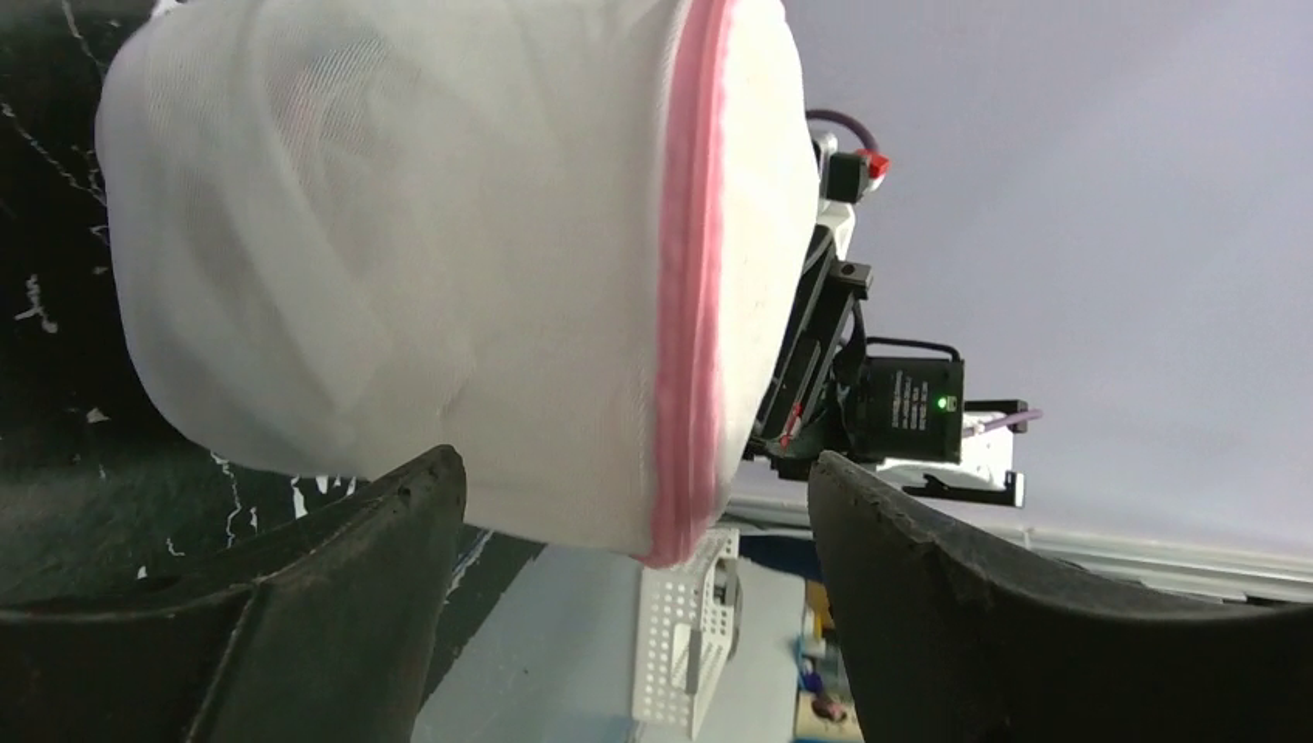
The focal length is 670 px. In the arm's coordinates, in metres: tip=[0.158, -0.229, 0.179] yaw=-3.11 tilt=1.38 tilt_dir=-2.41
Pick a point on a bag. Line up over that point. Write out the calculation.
Bag: pixel (462, 200)
Going straight down, the gripper lands at: (73, 410)
Offset right in the picture ≈ -0.015 m, after correcting for the viewing angle (in raw pixels, the point is right of the landing spot)
Offset up in the picture ≈ 0.056 m
Picture right, in the arm's axes = (cos(yaw), sin(yaw)) = (cos(-3.11), sin(-3.11)) = (-1.000, -0.032)
Picture up, in the arm's axes = (-sin(yaw), cos(yaw)) = (0.032, -1.000)
Move = offset right * picture right + offset up * picture up = -0.015 * (-1.000, -0.032) + 0.056 * (0.032, -1.000) = (0.017, -0.056) m
New position = tip + move = (0.158, -0.229) + (0.017, -0.056) = (0.175, -0.285) m
Distance to move = sqrt(0.017^2 + (-0.056)^2) = 0.059 m
Already lined up (within 0.02 m)? 0.059 >= 0.02, so no
